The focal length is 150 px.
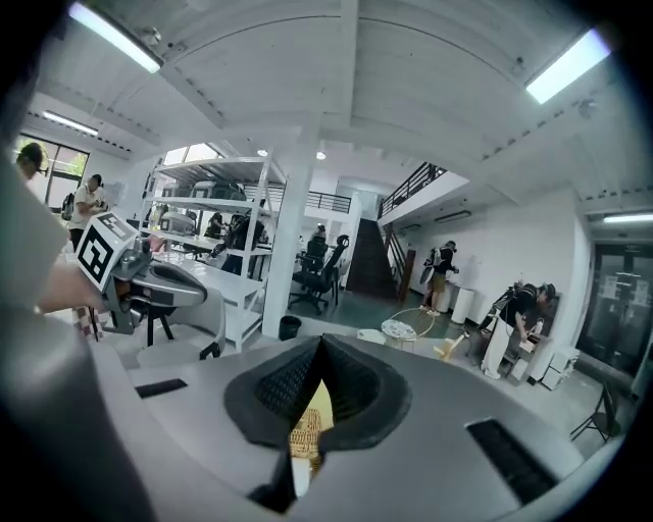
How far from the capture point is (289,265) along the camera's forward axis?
169.2 cm

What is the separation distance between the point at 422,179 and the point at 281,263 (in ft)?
13.512

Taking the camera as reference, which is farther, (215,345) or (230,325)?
(230,325)

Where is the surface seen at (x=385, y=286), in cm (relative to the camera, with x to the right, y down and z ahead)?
(145.6, 66.5, 358.0)

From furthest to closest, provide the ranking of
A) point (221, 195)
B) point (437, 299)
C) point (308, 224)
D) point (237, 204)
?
point (308, 224) → point (437, 299) → point (221, 195) → point (237, 204)

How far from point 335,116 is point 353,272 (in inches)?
124.69

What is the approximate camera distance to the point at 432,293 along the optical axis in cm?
298.4

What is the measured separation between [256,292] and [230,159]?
1348 millimetres

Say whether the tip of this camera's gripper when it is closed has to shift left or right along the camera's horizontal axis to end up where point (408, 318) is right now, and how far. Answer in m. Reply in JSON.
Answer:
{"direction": "right", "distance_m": 1.395}

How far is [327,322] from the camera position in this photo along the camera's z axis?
1786 millimetres

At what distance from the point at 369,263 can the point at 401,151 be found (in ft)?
9.760

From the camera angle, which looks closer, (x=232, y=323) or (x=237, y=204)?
(x=237, y=204)

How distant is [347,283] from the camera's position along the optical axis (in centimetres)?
351.0

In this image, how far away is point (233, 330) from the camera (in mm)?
1367

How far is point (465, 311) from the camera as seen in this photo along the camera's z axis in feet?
7.188

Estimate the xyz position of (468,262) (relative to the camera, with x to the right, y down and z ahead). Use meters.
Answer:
(3.003, 0.057, 2.534)

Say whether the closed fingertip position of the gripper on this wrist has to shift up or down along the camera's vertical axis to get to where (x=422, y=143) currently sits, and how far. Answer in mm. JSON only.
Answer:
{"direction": "up", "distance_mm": 1469}

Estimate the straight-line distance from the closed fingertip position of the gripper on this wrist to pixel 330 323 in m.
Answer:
1.823

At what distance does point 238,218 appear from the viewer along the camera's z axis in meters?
1.127

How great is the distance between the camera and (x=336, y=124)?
147.0 centimetres

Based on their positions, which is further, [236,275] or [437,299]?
[437,299]

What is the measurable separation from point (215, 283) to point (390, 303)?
2971 millimetres

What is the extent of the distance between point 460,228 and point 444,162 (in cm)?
220.6

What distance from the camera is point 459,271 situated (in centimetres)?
275.8

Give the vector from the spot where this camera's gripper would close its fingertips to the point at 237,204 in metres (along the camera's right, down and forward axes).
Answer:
(-0.744, -0.525, 1.057)

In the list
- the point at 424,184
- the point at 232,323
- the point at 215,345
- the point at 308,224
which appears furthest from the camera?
the point at 308,224

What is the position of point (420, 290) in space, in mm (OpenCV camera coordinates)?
(2863, 910, 4143)
